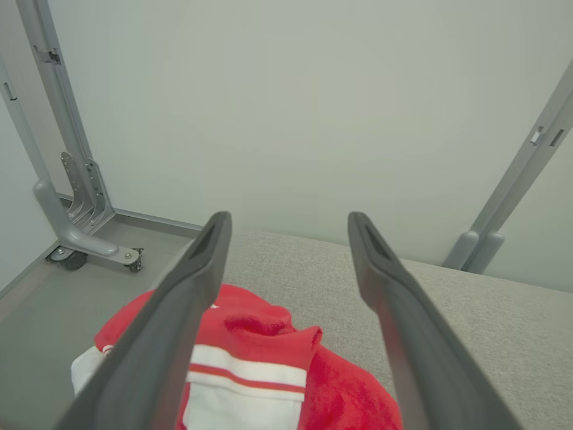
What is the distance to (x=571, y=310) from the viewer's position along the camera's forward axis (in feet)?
1.242

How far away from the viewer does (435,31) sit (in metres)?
0.462

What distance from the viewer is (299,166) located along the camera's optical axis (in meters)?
0.661

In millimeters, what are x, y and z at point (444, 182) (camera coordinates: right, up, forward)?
(333, 69, 620)

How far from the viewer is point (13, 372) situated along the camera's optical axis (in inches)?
20.95

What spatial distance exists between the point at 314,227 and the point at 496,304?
1.426ft

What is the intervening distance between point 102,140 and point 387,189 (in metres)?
0.705

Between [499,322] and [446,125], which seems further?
[446,125]

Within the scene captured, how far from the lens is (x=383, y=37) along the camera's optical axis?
1.576ft

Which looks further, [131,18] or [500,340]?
[131,18]

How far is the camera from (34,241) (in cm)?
66.9

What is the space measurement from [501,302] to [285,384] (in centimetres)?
34.6

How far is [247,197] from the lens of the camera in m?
0.739

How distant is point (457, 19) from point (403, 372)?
0.565 meters

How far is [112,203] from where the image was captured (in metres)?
0.838

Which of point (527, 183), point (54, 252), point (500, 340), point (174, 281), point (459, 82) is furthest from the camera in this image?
point (54, 252)

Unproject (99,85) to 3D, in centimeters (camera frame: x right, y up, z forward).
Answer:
(-42.0, 29.1, 62.6)

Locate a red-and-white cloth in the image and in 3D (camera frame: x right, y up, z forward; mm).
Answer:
(256, 325), at (-20, -71, 190)
